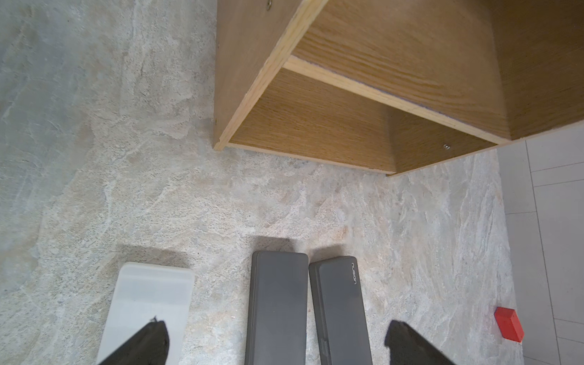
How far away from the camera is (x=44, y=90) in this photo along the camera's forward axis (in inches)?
8.39

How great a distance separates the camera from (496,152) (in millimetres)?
661

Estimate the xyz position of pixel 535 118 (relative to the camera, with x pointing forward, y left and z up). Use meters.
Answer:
(0.270, -0.259, 0.063)

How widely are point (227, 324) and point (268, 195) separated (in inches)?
5.82

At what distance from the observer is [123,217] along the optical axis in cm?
22.6

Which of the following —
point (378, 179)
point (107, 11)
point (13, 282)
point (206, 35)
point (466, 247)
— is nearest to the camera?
point (13, 282)

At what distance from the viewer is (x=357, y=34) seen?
0.180 meters

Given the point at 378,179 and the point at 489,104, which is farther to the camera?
the point at 378,179

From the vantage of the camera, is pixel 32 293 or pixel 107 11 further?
pixel 107 11

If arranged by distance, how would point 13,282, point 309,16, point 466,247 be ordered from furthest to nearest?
point 466,247, point 13,282, point 309,16

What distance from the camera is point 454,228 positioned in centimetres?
50.8

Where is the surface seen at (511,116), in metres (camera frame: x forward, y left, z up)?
(0.287, -0.250, 0.070)

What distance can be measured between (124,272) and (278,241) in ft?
0.546

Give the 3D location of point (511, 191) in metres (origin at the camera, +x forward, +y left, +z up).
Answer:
(0.646, -0.569, -0.023)

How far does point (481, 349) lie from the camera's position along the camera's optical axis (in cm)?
48.9

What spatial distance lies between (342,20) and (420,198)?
38.6cm

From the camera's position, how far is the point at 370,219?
393 mm

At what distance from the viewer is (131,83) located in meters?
0.251

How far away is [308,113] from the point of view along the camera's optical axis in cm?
33.7

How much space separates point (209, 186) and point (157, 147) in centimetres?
6.8

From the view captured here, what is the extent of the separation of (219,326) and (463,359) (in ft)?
1.576

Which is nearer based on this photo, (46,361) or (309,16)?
(309,16)

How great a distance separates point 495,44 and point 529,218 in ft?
1.703
